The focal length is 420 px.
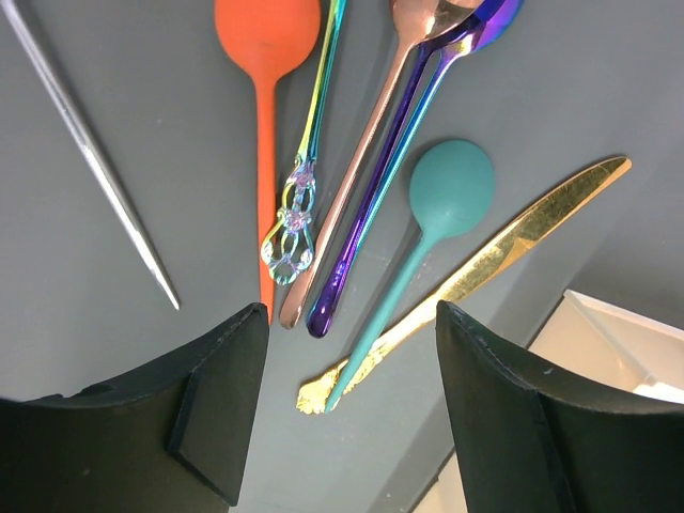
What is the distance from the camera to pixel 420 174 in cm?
19.2

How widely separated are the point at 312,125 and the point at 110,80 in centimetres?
8.9

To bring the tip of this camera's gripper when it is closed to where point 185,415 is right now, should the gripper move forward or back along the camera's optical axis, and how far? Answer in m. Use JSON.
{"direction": "back", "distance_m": 0.072}

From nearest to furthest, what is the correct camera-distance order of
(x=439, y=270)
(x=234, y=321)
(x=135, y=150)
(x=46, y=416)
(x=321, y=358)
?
1. (x=46, y=416)
2. (x=234, y=321)
3. (x=135, y=150)
4. (x=439, y=270)
5. (x=321, y=358)

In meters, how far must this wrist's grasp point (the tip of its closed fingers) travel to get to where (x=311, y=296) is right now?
0.083

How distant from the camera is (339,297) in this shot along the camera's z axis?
0.740 feet

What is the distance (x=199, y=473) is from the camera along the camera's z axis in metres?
0.084

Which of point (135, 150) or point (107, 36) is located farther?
point (135, 150)

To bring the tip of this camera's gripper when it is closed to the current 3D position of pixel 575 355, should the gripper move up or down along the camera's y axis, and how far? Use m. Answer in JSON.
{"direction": "down", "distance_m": 0.031}

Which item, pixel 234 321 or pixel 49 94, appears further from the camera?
pixel 49 94

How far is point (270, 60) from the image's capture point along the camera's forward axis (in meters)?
0.166

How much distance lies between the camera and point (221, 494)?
0.098 meters

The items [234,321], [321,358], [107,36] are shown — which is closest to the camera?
[234,321]

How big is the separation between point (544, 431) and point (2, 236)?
0.834 ft

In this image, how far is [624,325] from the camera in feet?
0.716

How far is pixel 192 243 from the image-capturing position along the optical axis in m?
0.214

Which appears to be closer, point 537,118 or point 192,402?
point 192,402

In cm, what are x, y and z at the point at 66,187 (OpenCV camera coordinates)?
(-13.5, -3.3, 19.8)

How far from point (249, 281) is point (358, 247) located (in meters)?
0.063

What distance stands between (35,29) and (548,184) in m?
0.237

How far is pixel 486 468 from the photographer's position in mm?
92

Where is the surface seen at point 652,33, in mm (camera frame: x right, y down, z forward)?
(130, -95, 176)

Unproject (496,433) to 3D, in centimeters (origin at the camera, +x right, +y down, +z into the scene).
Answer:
(3.1, 3.6, 8.6)

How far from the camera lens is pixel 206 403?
89 millimetres

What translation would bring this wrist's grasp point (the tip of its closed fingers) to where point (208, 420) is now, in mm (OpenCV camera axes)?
(-31, 16, -60)

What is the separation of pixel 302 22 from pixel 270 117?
0.127ft

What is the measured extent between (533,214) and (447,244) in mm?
45
